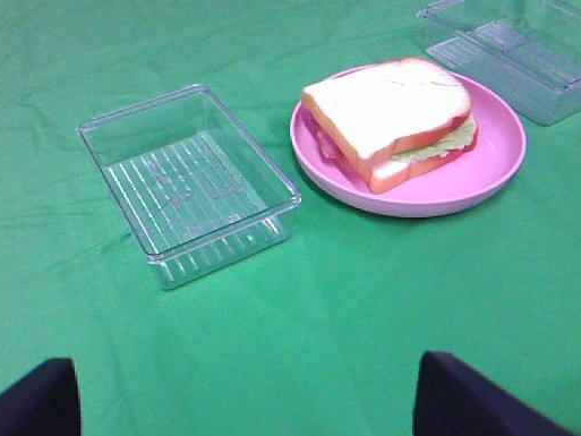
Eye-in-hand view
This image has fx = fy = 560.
The gripper's vertical error to the bread at pixel (386, 110), expressed in its own frame, is 0.8 cm up.
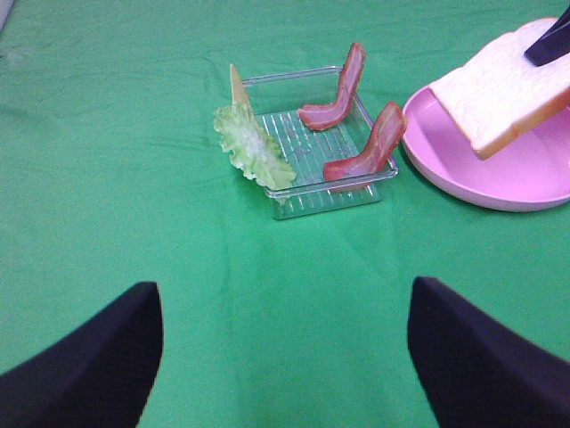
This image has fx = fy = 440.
The gripper's vertical error to the bread at pixel (500, 95), expressed in its own frame, is 1.4 cm up.
